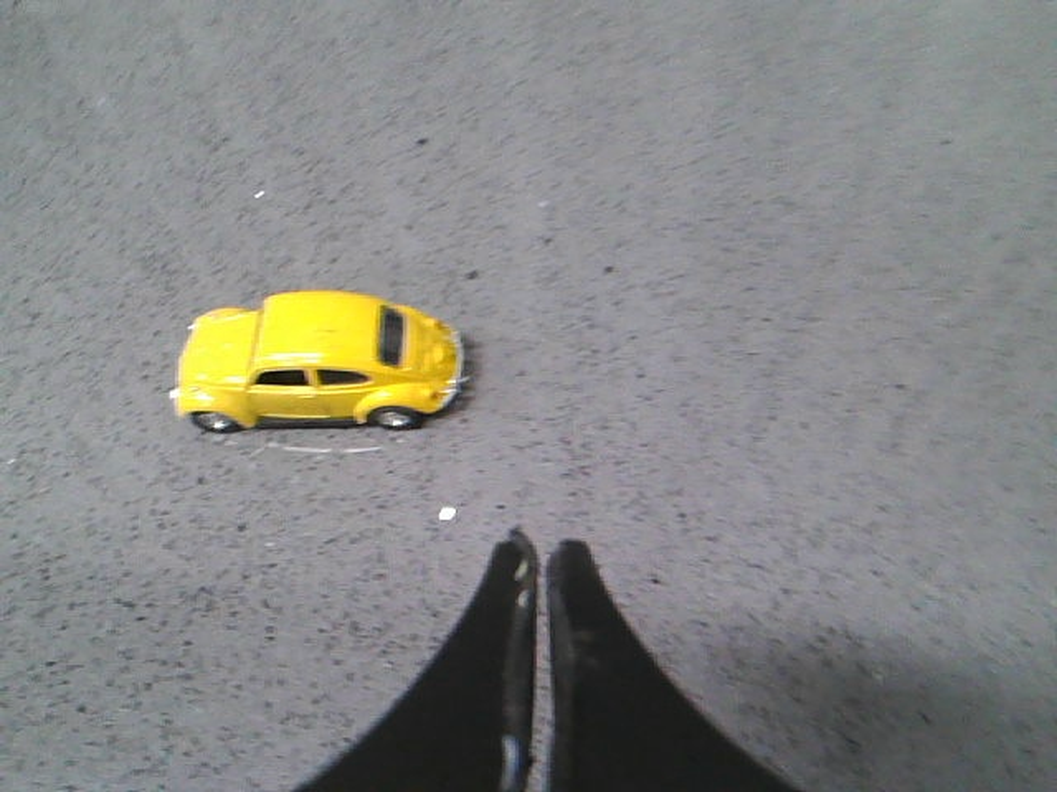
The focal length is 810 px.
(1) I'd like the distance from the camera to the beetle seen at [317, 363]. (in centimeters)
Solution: Depth: 29.2 centimeters.
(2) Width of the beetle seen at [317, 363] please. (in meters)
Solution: I'd say 0.050 meters.
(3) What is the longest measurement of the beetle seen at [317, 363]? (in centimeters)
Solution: 10.7 centimeters end to end.
